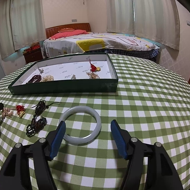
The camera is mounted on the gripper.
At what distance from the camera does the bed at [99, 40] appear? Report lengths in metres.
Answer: ~0.565 m.
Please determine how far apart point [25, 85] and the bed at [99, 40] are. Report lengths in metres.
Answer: ~0.573 m.
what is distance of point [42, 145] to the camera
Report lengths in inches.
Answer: ~2.3 in.
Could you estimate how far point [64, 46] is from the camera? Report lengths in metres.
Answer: ~0.660 m.
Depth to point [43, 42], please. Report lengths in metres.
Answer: ~1.756 m.
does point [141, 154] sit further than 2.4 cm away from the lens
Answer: Yes.
